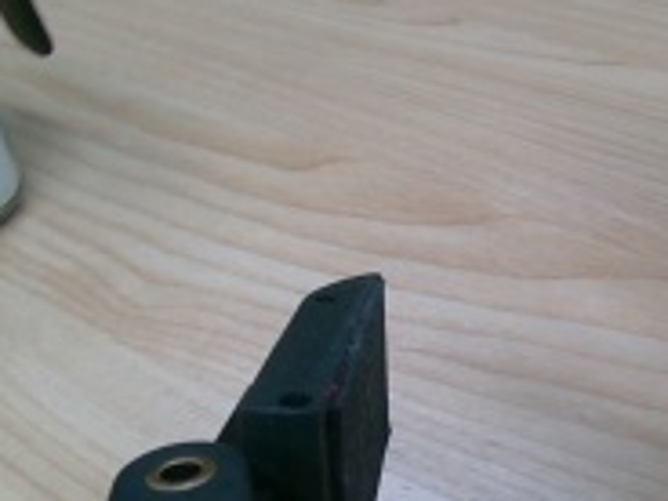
Q1. Camera distance of the spot at 455,274?
A1. 0.191 m

Q2. Camera distance of the spot at 34,132?
A2. 0.256 m

Q3. Camera distance of the spot at 143,252?
A3. 0.207 m

Q4. Camera distance of the spot at 372,52?
A4. 0.280 m

Q5. Camera distance of the spot at 618,408?
A5. 0.155 m

